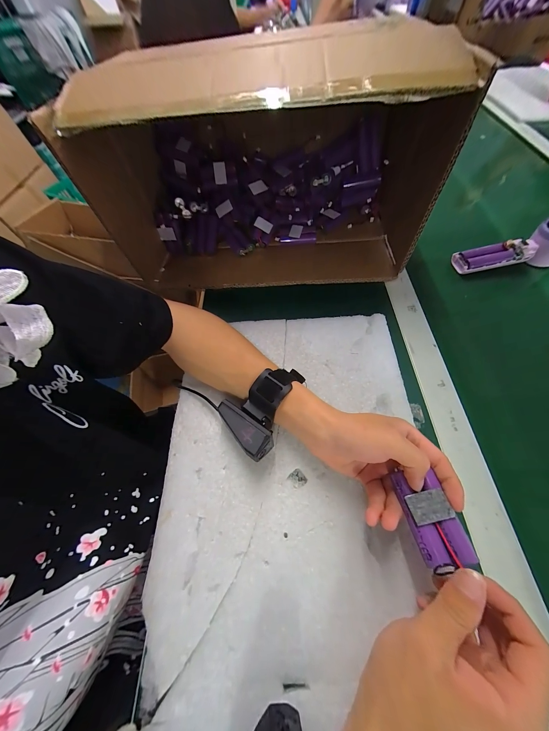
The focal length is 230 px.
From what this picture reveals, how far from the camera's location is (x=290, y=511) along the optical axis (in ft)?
0.774

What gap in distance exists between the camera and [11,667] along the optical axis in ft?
0.464

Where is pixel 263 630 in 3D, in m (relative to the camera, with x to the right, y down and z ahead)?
(-0.009, 0.221, 0.196)

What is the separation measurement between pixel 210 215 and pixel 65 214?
0.618m

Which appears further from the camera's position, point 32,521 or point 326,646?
point 326,646

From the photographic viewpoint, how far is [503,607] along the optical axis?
0.485 ft

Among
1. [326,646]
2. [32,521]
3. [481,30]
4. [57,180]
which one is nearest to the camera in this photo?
[32,521]

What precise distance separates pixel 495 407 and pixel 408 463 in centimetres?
72.7

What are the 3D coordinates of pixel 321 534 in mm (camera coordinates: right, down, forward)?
(45, 162, 225)

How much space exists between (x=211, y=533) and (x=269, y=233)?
448 mm

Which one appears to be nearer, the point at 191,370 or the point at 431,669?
the point at 431,669

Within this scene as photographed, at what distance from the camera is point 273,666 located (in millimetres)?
186

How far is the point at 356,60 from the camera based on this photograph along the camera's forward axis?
0.302 m

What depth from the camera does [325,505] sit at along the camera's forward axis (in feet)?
0.774

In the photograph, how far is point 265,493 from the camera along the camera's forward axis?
0.800 ft

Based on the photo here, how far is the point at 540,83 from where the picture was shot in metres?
0.748

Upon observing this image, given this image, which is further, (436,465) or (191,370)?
(191,370)

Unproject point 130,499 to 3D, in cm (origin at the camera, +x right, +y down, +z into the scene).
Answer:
(-15.2, 14.1, 24.6)

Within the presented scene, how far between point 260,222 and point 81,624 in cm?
51.7

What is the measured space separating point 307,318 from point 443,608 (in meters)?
0.307

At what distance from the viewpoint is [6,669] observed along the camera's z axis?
140 millimetres

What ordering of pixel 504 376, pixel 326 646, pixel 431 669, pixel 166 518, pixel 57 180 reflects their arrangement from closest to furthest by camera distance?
pixel 431 669 < pixel 326 646 < pixel 166 518 < pixel 504 376 < pixel 57 180

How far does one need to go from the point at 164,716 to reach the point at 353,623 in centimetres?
15.9
